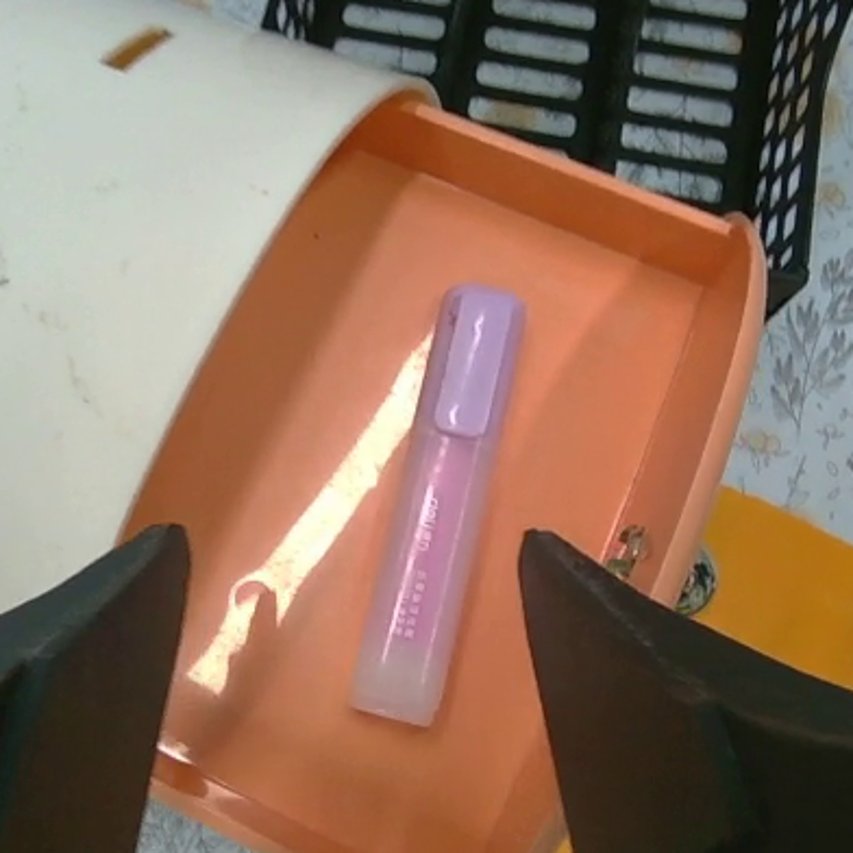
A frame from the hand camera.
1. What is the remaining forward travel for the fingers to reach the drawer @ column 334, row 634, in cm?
about 2.3 cm
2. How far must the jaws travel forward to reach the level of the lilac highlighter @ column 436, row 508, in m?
about 0.046 m
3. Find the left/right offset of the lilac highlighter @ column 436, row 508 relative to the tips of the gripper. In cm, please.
right: 2.1 cm
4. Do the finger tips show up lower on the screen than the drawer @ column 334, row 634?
no
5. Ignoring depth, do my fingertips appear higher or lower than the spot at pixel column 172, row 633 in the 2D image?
higher
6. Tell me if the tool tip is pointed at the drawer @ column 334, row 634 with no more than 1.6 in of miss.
no
